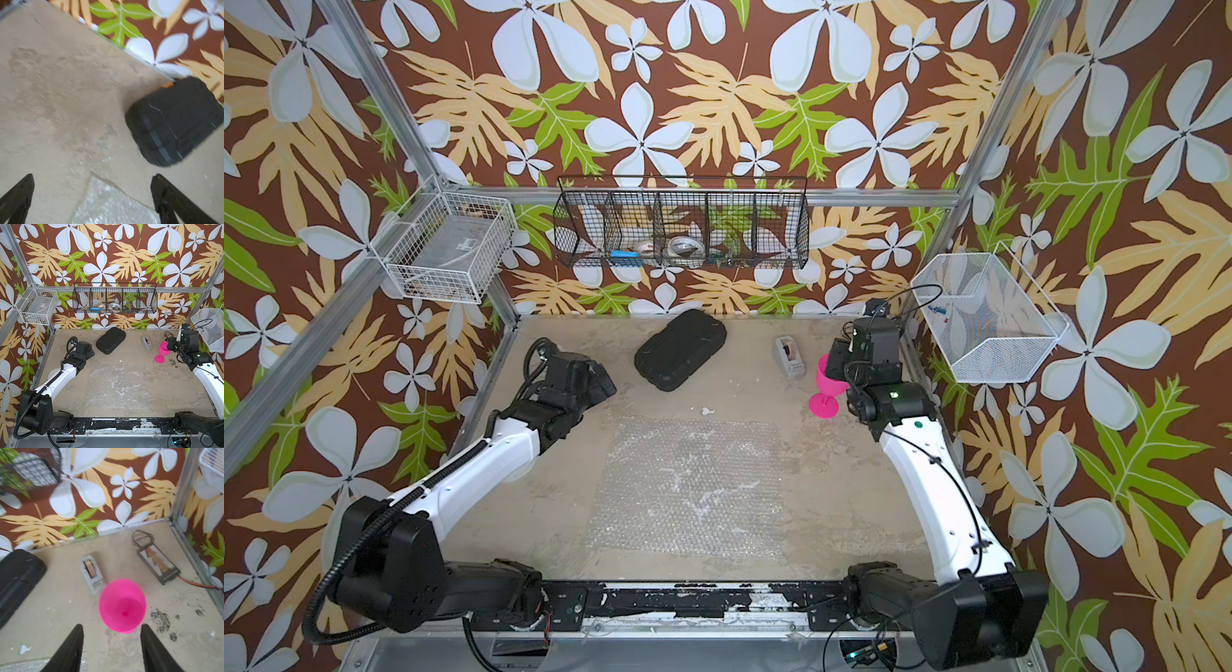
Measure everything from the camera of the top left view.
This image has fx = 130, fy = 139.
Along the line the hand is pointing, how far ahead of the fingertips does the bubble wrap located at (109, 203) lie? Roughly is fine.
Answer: 0.07 meters
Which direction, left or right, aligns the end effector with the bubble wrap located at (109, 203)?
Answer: right
